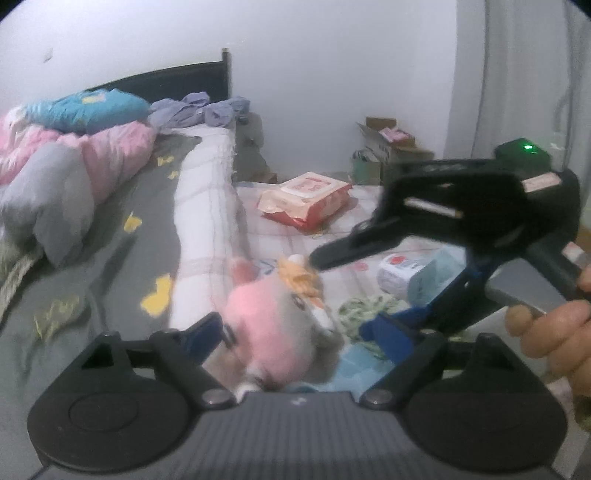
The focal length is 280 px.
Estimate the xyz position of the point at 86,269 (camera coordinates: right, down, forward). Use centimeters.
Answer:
(-31.6, 2.4, 31.7)

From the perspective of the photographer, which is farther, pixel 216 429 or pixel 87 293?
pixel 87 293

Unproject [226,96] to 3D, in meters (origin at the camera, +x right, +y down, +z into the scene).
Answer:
(-0.506, -1.082, 1.634)

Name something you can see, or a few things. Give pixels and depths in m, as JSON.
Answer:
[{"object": "grey sheet", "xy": [111, 259], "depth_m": 0.326}, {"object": "red wipes pack", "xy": [307, 199], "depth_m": 0.482}, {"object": "tissue pack", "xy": [417, 273], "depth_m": 0.311}, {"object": "long white bolster", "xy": [207, 225], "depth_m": 0.369}]

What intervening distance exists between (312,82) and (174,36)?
108.1cm

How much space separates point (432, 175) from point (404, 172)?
0.041 feet

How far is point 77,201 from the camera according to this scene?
361 millimetres

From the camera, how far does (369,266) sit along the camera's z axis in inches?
16.22

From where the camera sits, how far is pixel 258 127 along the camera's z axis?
5.971 ft

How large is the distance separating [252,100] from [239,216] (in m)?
1.575

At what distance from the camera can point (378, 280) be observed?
35.9 centimetres

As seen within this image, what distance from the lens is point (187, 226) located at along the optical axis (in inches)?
15.11

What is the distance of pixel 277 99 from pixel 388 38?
0.987 meters

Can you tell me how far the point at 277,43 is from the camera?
1488 millimetres

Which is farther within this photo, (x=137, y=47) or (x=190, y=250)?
(x=137, y=47)

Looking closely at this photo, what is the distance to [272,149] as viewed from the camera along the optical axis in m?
1.928

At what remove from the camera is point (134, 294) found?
0.274m

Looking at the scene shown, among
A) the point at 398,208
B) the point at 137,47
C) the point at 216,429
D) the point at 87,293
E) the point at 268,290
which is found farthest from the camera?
the point at 137,47
